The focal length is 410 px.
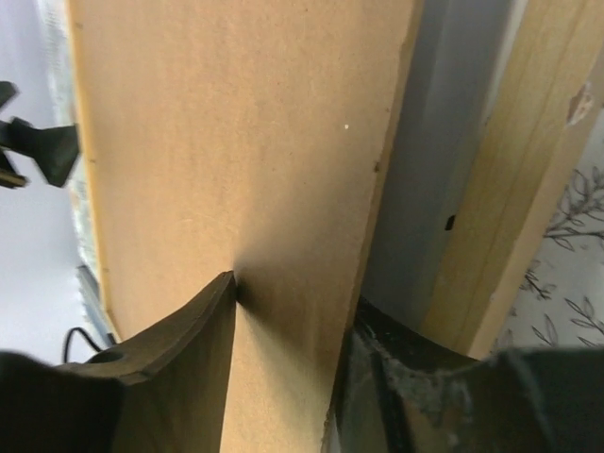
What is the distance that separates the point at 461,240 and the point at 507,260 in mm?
12

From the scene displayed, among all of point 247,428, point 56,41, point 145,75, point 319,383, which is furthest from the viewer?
point 56,41

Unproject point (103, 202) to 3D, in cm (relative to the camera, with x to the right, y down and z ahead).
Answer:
(-16.6, -2.0, 33.1)

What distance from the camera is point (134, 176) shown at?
0.796 feet

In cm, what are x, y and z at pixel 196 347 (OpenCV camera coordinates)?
(-2.2, 2.5, 8.4)

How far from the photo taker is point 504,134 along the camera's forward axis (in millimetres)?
95

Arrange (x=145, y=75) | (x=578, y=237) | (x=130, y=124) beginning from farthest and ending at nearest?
1. (x=130, y=124)
2. (x=145, y=75)
3. (x=578, y=237)

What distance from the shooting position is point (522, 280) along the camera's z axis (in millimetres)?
105

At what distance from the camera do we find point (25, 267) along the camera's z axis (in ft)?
2.120

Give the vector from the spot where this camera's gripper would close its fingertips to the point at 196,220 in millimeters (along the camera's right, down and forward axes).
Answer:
(-37, -23, 24)

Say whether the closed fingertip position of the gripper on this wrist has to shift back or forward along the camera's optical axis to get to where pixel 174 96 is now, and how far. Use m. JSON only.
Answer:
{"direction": "forward", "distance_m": 0.023}

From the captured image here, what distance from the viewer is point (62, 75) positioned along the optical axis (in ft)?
1.590

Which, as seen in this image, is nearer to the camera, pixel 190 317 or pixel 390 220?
pixel 190 317

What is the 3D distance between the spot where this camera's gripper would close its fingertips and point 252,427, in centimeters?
6.3

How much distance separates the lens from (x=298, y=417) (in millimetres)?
129

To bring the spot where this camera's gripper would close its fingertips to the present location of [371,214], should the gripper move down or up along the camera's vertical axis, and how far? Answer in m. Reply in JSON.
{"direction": "up", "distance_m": 0.023}

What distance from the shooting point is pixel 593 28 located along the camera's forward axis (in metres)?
0.080

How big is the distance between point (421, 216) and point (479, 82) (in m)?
0.038

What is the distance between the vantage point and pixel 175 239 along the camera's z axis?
199mm

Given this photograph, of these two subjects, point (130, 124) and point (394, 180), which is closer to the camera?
point (394, 180)

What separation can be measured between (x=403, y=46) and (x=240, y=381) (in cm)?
13.7

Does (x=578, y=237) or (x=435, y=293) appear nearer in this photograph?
(x=578, y=237)

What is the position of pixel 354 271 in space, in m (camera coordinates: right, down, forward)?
(0.012, 0.011, 0.096)

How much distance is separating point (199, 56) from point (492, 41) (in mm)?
98

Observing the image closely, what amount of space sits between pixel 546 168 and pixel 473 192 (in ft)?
0.058

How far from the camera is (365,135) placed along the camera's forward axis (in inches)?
3.43

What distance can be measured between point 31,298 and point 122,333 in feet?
1.400
